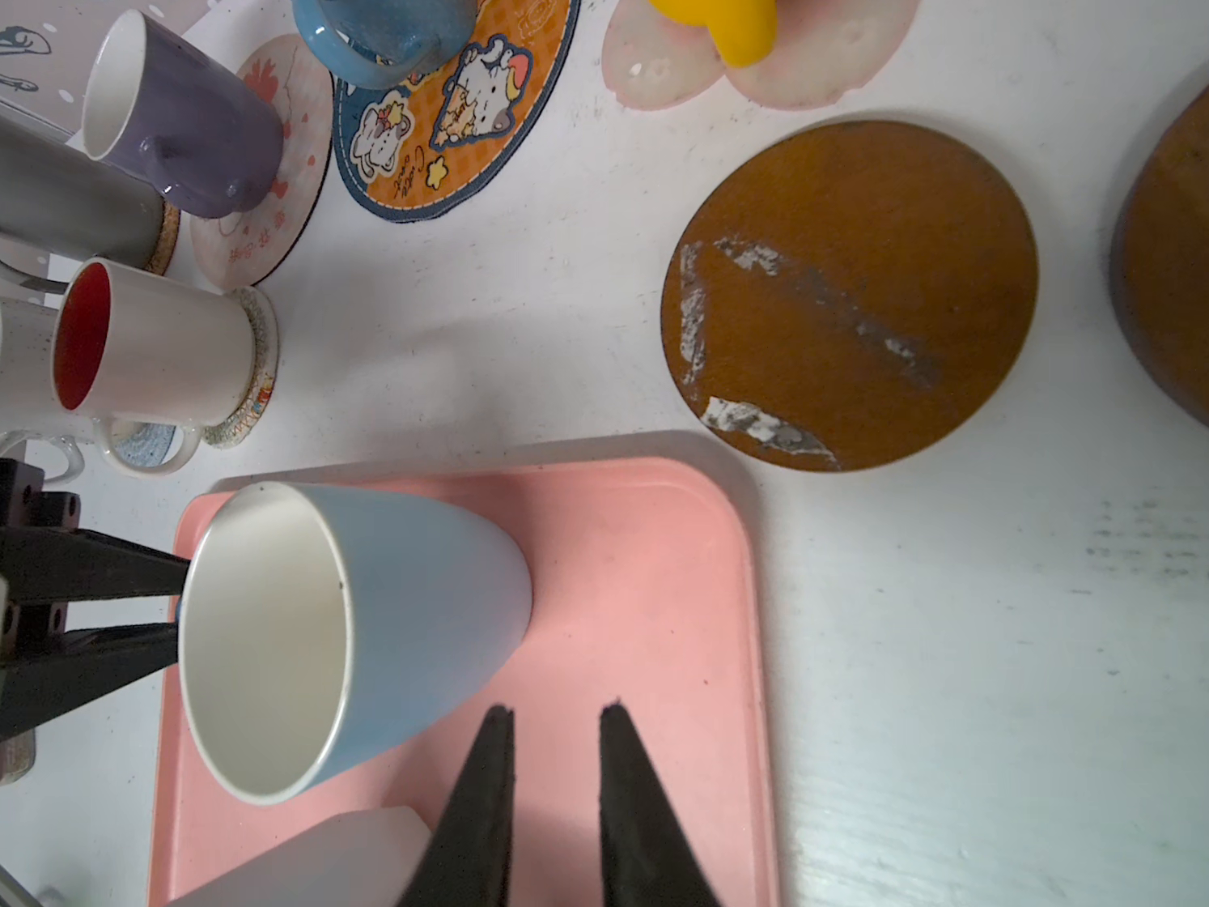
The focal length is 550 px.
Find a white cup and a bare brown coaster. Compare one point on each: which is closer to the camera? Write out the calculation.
White cup: pixel (154, 341), depth ≈ 30.6 cm
Bare brown coaster: pixel (850, 280), depth ≈ 17.5 cm
Compare the depths: 17.5 < 30.6
Closer to the camera: bare brown coaster
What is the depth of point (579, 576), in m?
0.223
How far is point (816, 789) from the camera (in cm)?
17.3
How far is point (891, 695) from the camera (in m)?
0.166
